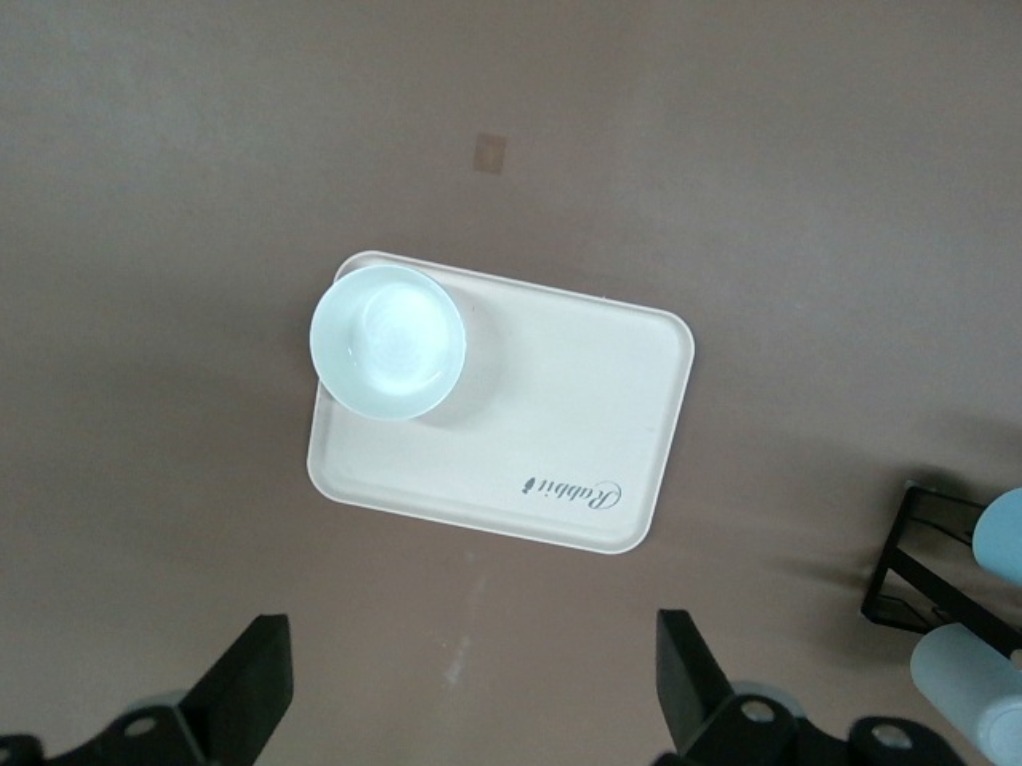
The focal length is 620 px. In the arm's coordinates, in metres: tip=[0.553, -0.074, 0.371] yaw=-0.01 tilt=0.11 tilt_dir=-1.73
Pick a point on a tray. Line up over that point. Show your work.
Tray: at (545, 447)
Going straight down, the gripper lands at: (510, 377)
Offset right in the image: about 0.029 m
Offset up in the image: about -0.064 m
Image right, in the arm's axes = (cos(yaw), sin(yaw)) = (cos(-0.01), sin(-0.01)) = (1.000, -0.010)
Image up, in the arm's axes = (-sin(yaw), cos(yaw)) = (0.010, 1.000)
Move = offset right * image right + offset up * image up = 0.029 * (1.000, -0.010) + (-0.064) * (0.010, 1.000) = (0.028, -0.064) m
Target = tip + move = (0.553, -0.074) + (0.028, -0.064) = (0.581, -0.138) m
Distance to move = sqrt(0.028^2 + (-0.064)^2) = 0.070 m
Lined up before moving (within 0.02 m)? 0.070 >= 0.02, so no
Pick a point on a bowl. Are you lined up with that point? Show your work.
Bowl: at (388, 327)
Going straight down, the gripper lands at: (510, 377)
Offset right in the image: about -0.099 m
Offset up in the image: about 0.045 m
Image right, in the arm's axes = (cos(yaw), sin(yaw)) = (cos(-0.01), sin(-0.01)) = (1.000, -0.010)
Image up, in the arm's axes = (-sin(yaw), cos(yaw)) = (0.010, 1.000)
Move = offset right * image right + offset up * image up = -0.099 * (1.000, -0.010) + 0.045 * (0.010, 1.000) = (-0.099, 0.046) m
Target = tip + move = (0.553, -0.074) + (-0.099, 0.046) = (0.454, -0.028) m
Distance to move = sqrt((-0.099)^2 + 0.046^2) = 0.109 m
Lined up (within 0.02 m)? 0.109 >= 0.02, so no
